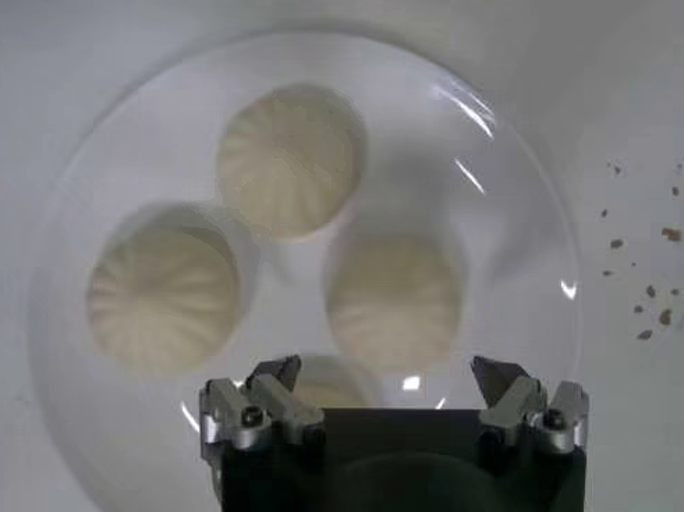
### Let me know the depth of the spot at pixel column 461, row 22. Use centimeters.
29.5 cm.

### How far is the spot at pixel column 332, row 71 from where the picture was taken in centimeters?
27.0 cm.

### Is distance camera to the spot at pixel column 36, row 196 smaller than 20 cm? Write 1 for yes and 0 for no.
0

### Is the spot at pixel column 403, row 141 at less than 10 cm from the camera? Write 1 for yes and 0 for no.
0

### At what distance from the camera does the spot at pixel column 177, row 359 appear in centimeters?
24.4 cm.

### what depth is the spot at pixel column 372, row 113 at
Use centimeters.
27.7 cm.

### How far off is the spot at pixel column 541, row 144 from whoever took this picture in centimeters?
29.5 cm.

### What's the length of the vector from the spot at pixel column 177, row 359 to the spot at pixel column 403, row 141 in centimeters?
18.0 cm.

